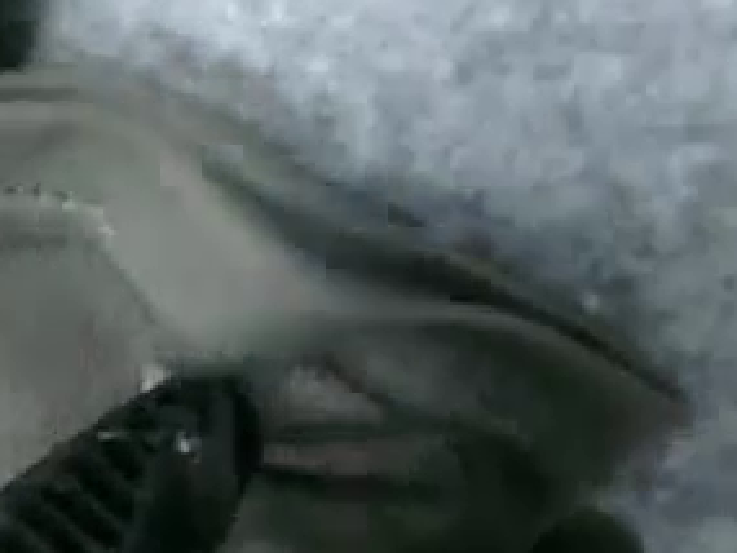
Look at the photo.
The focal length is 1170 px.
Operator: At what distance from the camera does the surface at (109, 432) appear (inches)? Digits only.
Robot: 4.4
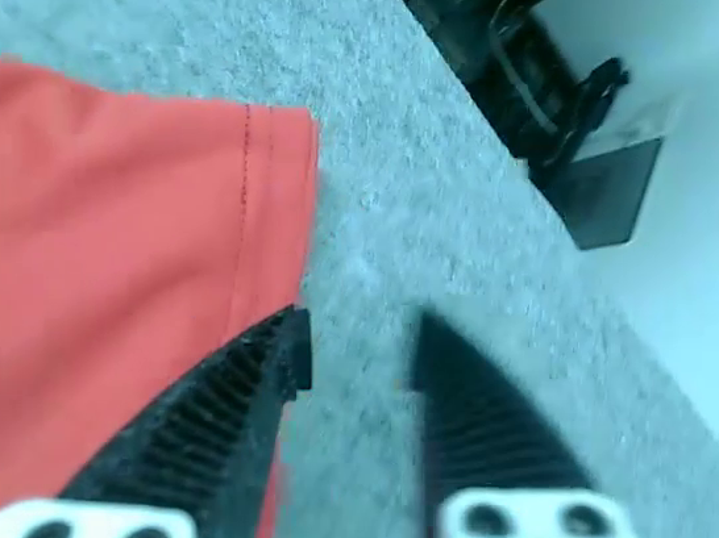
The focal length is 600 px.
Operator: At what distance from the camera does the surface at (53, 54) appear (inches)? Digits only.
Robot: 7.2
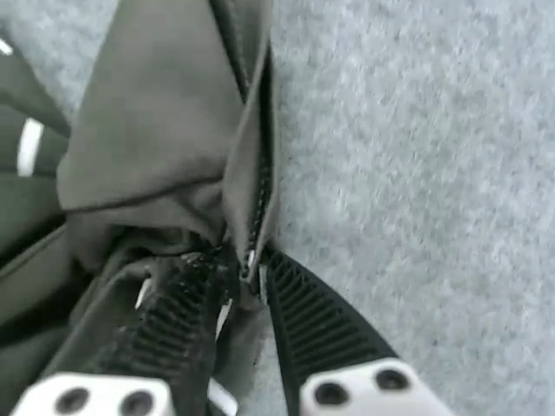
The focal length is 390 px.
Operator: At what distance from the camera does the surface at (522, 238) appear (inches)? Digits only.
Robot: 7.6
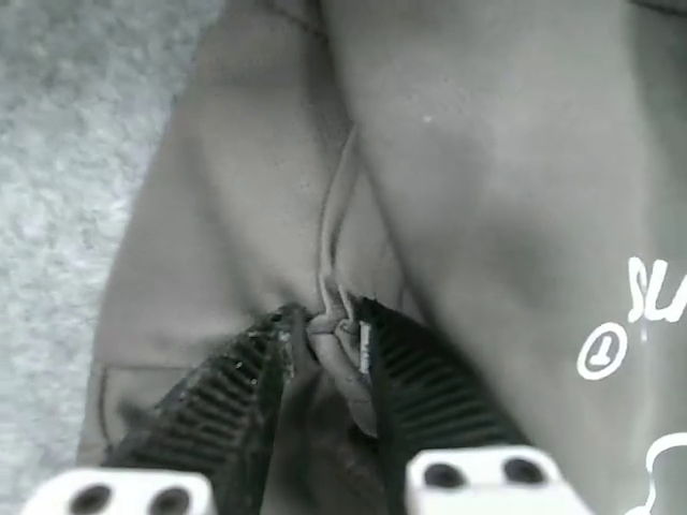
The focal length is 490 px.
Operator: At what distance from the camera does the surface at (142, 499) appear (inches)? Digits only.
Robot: 2.9
